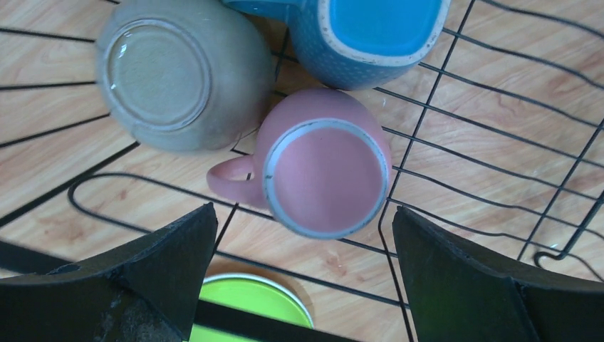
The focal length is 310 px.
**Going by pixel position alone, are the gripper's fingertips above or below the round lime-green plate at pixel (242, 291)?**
above

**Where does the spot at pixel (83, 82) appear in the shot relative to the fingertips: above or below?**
above

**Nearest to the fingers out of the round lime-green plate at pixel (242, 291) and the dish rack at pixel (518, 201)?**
round lime-green plate

